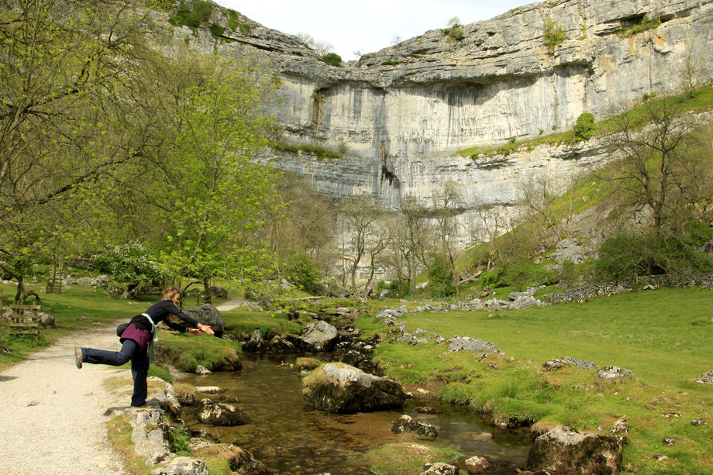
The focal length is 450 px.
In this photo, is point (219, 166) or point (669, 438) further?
point (219, 166)

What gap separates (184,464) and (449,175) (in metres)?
77.4

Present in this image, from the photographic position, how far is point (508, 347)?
57.1 feet

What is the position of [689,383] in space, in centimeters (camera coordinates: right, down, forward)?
(826, 362, 1141)

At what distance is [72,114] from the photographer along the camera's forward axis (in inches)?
626

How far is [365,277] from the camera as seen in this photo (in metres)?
78.6

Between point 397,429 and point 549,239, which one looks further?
point 549,239

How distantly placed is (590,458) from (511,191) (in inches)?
2731

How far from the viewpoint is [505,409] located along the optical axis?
41.4 feet

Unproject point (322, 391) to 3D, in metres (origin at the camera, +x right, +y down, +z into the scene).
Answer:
(-0.99, 4.51, 13.17)

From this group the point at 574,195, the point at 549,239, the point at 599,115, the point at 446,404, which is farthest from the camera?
the point at 599,115

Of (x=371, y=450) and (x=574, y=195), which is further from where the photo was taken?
(x=574, y=195)

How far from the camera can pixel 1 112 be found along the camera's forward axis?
14882mm

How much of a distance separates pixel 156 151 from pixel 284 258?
26.6m

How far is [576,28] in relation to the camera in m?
73.3

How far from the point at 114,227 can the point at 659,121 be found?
113 ft

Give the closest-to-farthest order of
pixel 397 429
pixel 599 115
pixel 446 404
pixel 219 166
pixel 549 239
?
pixel 397 429, pixel 446 404, pixel 219 166, pixel 549 239, pixel 599 115

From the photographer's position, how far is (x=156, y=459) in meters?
6.75

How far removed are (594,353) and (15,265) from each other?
21997 millimetres

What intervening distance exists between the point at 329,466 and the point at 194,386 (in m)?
6.84

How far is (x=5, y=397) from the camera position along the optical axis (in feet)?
30.6

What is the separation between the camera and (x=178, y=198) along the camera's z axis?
23.5 m

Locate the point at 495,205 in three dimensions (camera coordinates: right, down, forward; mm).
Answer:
(23012, -5257, 75484)
